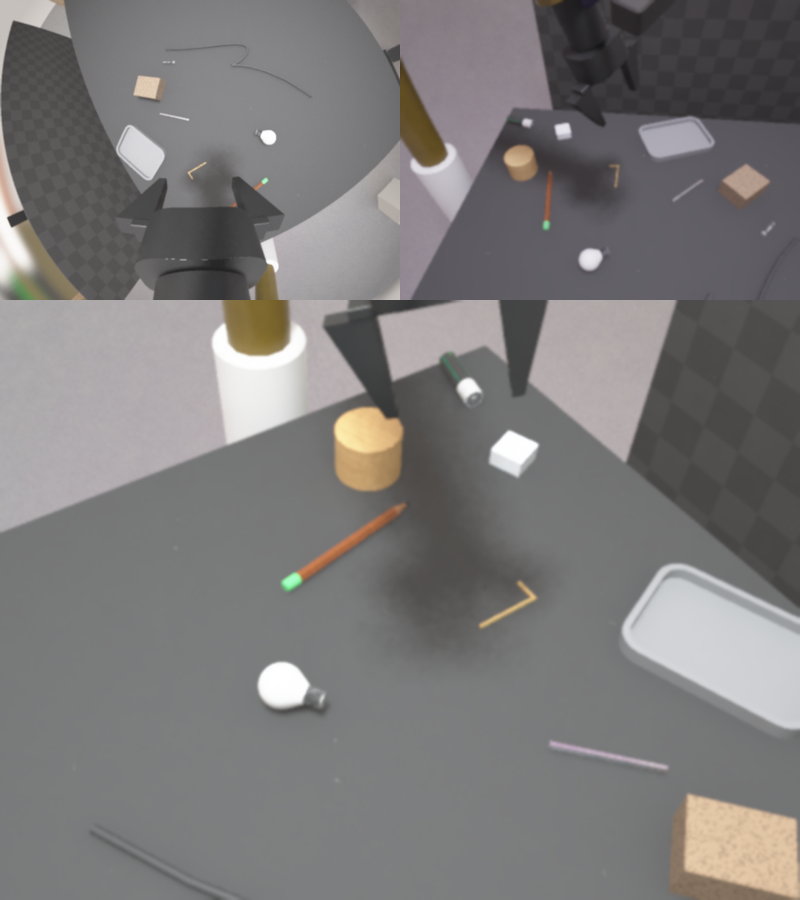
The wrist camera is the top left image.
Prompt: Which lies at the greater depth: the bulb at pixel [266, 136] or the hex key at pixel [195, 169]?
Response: hex key

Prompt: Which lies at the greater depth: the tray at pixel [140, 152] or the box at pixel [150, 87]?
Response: tray

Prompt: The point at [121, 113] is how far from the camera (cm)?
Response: 43.7

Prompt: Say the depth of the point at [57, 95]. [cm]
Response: 61.9

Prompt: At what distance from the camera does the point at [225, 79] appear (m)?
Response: 0.356

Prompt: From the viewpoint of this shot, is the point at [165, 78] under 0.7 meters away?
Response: Yes

